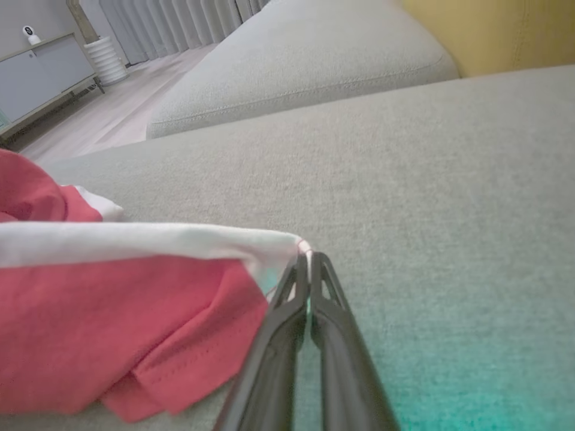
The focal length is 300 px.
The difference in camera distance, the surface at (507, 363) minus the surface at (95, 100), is -2589 mm.
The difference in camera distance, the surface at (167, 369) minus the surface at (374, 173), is -68 mm.
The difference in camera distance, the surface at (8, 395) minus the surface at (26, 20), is -2422 mm.
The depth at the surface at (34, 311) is 100 mm.
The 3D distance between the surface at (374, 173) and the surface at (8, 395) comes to 181 mm.
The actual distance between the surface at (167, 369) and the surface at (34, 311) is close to 50 mm.
